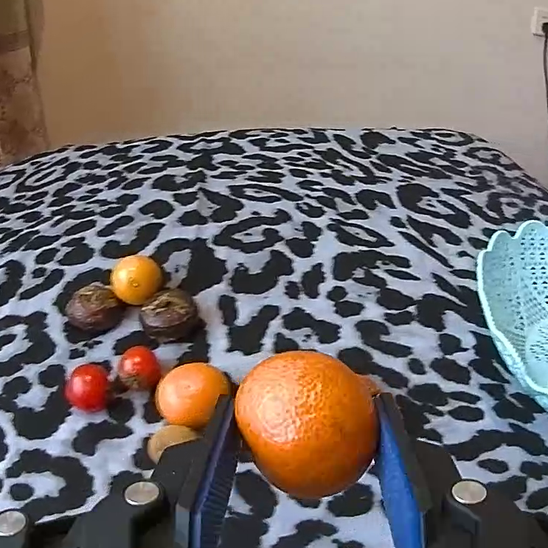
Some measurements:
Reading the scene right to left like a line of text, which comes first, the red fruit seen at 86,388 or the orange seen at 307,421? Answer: the orange
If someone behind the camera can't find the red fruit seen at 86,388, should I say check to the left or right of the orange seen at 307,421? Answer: left
